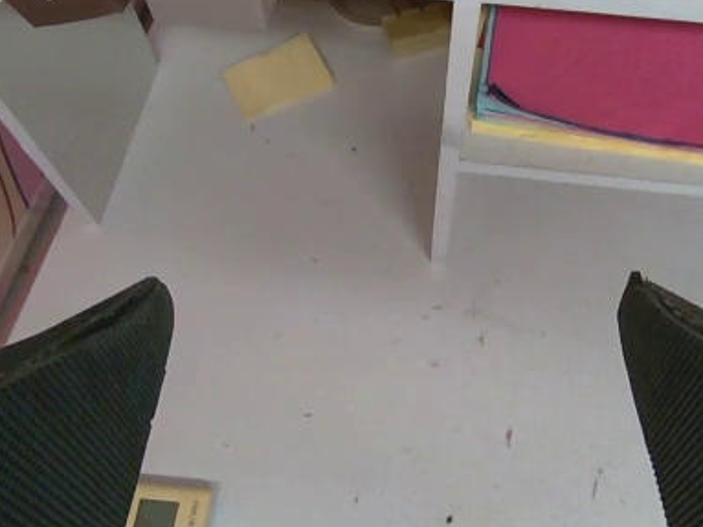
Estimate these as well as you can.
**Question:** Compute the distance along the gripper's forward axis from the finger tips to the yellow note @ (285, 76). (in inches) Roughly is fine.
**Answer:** around 14 in

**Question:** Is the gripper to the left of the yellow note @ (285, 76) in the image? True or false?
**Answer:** false

